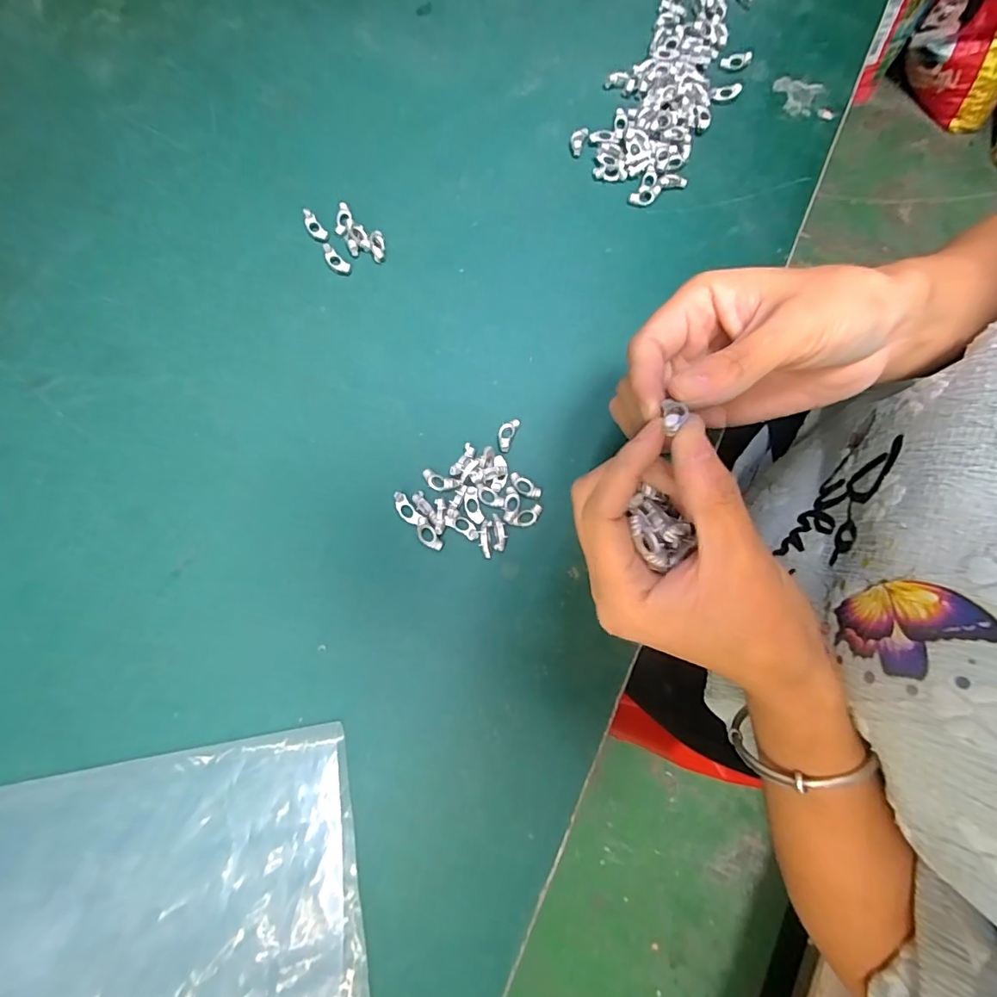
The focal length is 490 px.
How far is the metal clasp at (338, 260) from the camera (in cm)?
31.6
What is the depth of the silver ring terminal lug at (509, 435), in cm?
29.1
